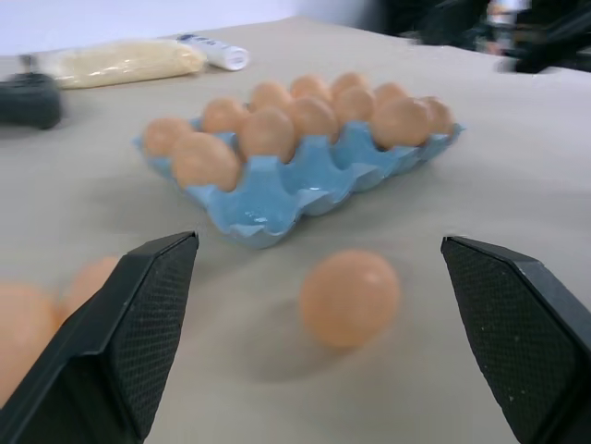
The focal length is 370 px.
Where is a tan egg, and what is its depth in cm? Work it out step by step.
Location: (349, 296)
Edge pixels: (308, 329), (390, 267)
Size in the image = √((390 − 308)² + (329 − 267)²) = 103 px
True size ≈ 4.1 cm
Depth = focal length × true size / size in the image = 370 × 4.1 / 103 = 14.7 cm
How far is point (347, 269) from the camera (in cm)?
14.3
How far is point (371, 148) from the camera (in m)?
0.261
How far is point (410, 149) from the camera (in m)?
0.251
